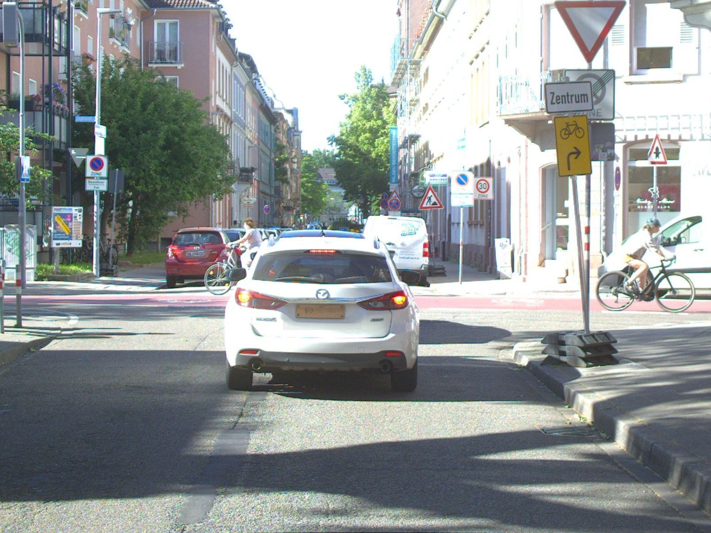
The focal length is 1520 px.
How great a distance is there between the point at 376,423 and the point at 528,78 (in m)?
26.9

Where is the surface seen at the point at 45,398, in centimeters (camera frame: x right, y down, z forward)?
(-289, 122, 1421)

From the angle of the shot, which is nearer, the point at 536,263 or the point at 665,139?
the point at 665,139

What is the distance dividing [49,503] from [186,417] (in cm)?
391

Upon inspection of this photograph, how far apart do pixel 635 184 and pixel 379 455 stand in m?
27.6

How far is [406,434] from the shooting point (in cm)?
1166

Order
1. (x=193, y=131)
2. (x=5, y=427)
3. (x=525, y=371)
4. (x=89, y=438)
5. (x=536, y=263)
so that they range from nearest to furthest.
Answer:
(x=89, y=438) < (x=5, y=427) < (x=525, y=371) < (x=536, y=263) < (x=193, y=131)

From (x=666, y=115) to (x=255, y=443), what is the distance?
90.1 ft

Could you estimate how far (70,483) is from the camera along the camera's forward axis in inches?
365

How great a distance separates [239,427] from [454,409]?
7.23 ft

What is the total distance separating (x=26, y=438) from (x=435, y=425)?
3.20 meters

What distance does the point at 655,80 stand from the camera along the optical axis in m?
36.9

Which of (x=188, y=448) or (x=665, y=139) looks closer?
(x=188, y=448)

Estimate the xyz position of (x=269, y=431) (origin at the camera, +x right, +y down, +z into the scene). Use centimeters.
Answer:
(-66, 126, 1170)

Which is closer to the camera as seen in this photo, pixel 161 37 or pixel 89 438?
pixel 89 438

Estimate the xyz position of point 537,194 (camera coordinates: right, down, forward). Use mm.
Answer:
(4700, -1843, 39429)

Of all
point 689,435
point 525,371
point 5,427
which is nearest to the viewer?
point 689,435

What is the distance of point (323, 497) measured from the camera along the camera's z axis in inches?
351

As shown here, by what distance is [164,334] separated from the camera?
20924 mm

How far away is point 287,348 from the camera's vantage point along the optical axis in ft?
44.6

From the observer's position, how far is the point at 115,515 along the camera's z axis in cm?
829

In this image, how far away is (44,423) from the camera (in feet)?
40.4

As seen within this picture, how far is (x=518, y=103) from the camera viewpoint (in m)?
43.9
